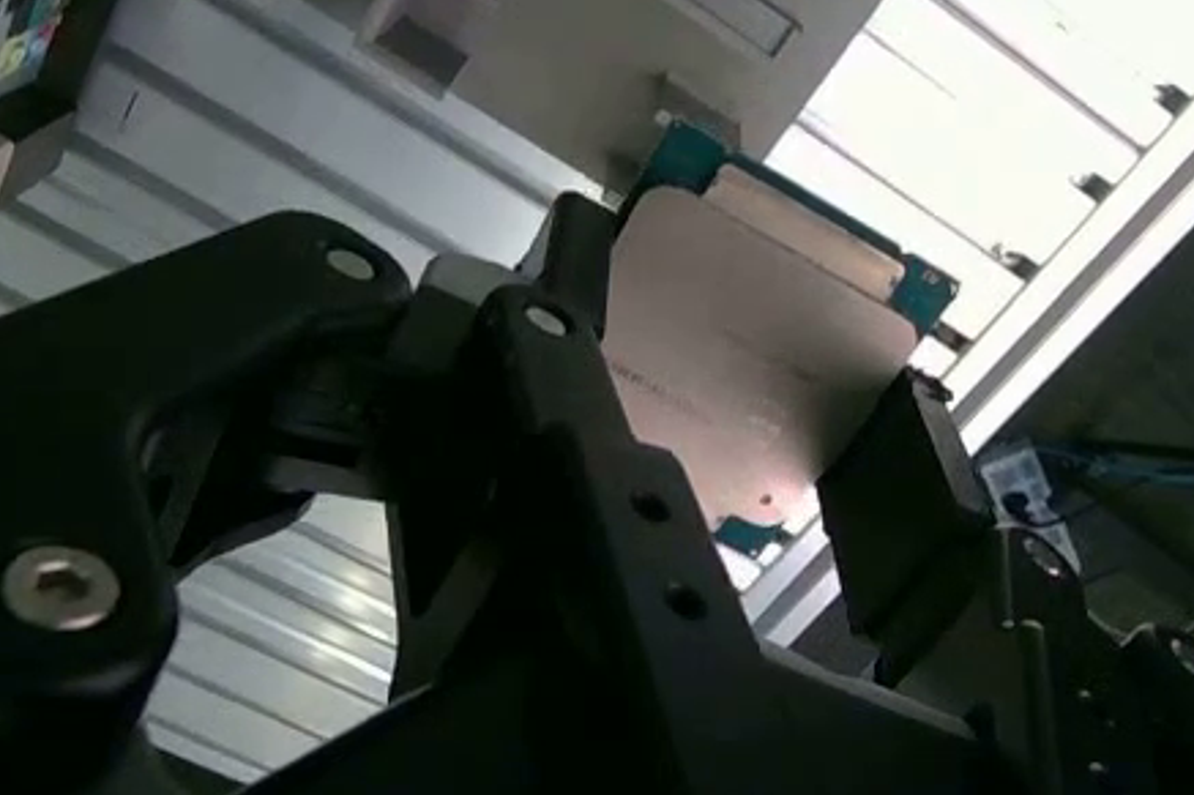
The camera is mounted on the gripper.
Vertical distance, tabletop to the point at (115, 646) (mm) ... 348
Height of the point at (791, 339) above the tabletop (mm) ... 265
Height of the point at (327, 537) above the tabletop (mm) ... 0
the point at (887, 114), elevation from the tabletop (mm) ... 0
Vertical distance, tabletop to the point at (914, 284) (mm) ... 263
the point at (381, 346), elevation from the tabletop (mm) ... 300
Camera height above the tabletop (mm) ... 392
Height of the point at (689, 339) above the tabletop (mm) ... 265
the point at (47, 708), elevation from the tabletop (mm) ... 352
